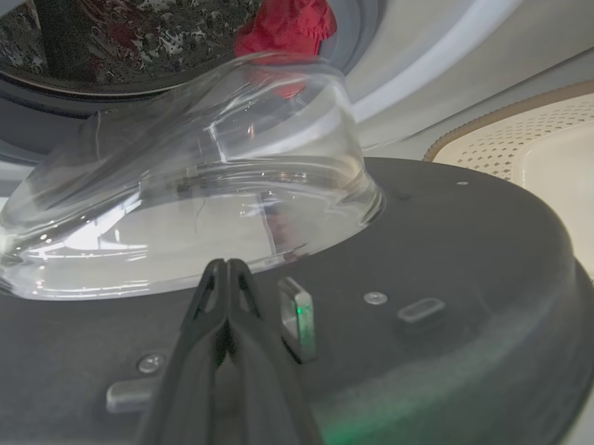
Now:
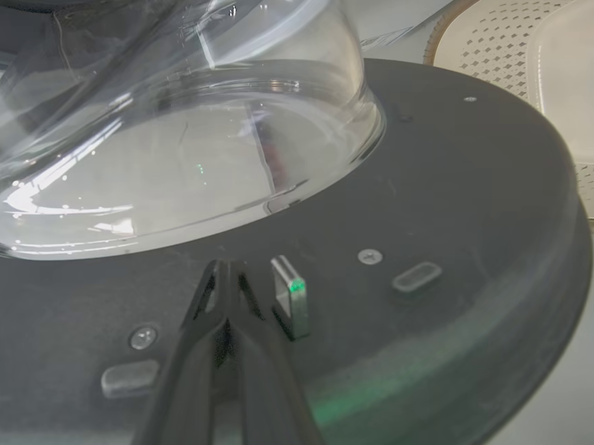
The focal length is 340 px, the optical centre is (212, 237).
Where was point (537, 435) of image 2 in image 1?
out of view
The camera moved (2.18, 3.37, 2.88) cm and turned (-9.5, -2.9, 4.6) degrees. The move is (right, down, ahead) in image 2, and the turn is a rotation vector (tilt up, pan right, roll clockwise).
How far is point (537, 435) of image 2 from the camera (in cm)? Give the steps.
Match in image 1: out of view, so can't triangulate
Depth ≈ 38.5 cm
